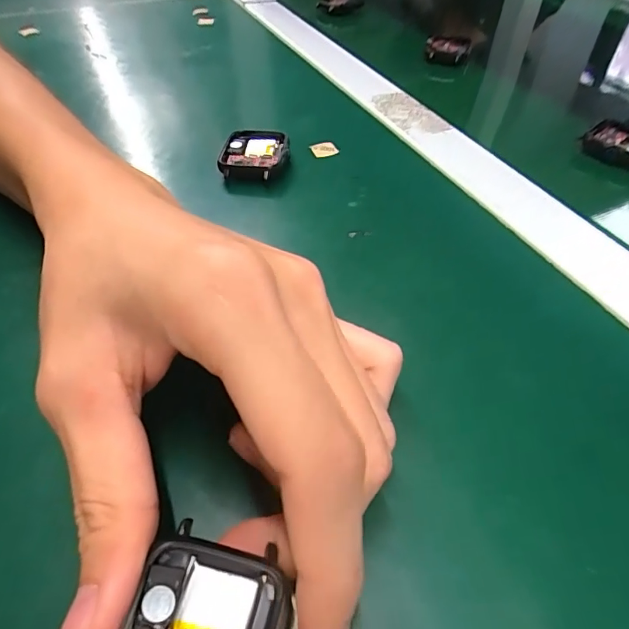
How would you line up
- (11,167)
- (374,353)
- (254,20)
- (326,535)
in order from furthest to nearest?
(254,20) → (11,167) → (374,353) → (326,535)

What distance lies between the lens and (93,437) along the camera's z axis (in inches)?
4.44

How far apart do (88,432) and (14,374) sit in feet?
0.261

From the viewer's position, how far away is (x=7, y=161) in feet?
0.604

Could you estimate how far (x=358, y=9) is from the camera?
1.644 feet

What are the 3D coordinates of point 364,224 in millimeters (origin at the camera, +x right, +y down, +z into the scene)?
(26, -46, 232)

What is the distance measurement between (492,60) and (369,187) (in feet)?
2.078

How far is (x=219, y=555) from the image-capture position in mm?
111

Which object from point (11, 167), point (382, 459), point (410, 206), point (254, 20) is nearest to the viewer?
point (382, 459)

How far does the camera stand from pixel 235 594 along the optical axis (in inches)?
4.28

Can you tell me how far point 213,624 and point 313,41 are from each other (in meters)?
0.485

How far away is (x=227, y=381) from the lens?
0.326ft

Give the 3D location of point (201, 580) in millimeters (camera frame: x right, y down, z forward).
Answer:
(-27, 63, 108)

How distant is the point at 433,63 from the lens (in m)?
0.397

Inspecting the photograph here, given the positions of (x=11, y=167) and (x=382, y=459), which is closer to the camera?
(x=382, y=459)

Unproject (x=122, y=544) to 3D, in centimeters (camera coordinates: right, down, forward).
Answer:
(-4.3, 5.1, 10.1)

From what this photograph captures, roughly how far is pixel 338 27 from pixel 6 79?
1.329 feet

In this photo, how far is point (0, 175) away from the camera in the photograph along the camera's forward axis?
0.196m

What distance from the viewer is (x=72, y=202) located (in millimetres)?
156

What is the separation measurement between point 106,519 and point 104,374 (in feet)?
0.115

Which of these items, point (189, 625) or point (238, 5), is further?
point (238, 5)

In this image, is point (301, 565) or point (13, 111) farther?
point (13, 111)
